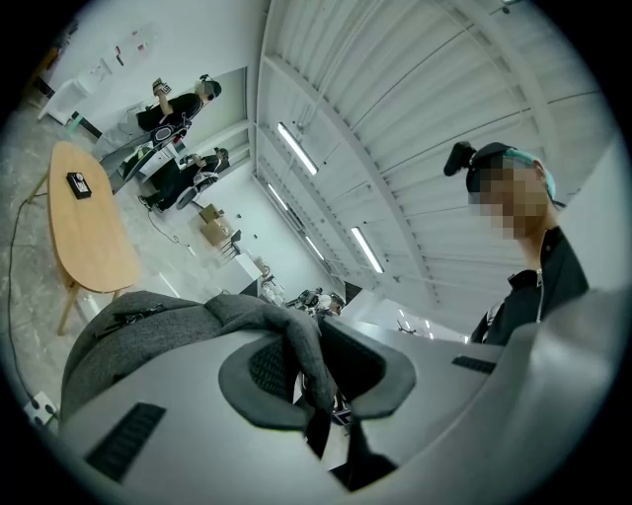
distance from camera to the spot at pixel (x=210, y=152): 111 in.
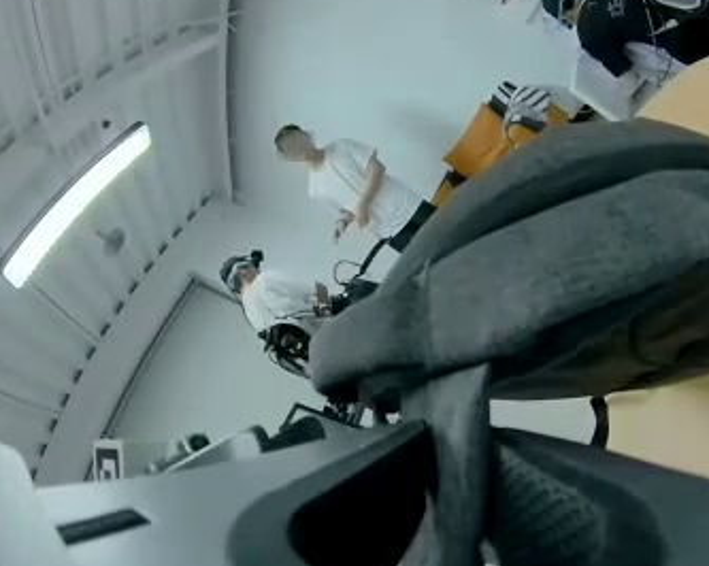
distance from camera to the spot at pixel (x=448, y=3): 55 in.
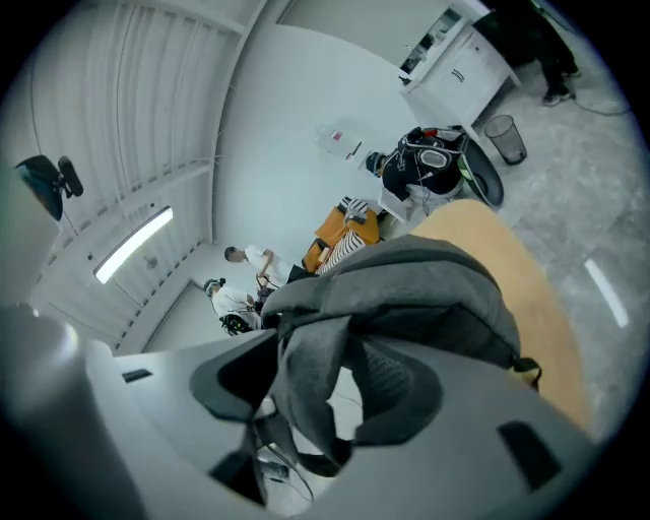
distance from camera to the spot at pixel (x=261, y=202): 87 in.
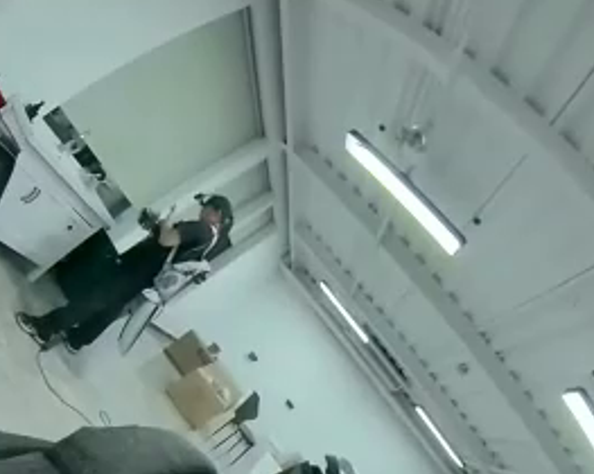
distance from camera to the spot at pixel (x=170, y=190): 133 in.
